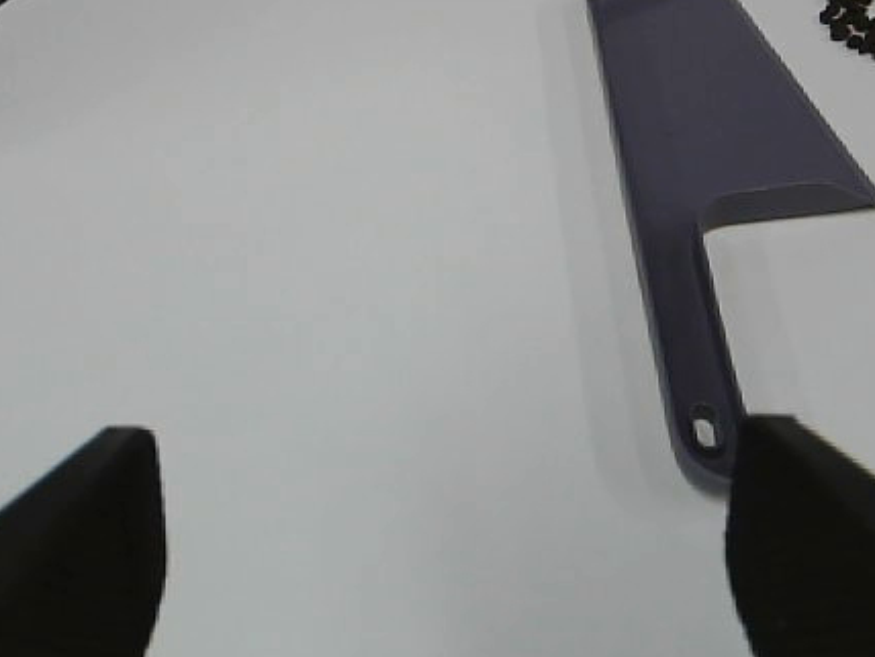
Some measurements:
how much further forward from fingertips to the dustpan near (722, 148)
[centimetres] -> 37.0 cm.
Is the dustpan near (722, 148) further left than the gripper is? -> No.
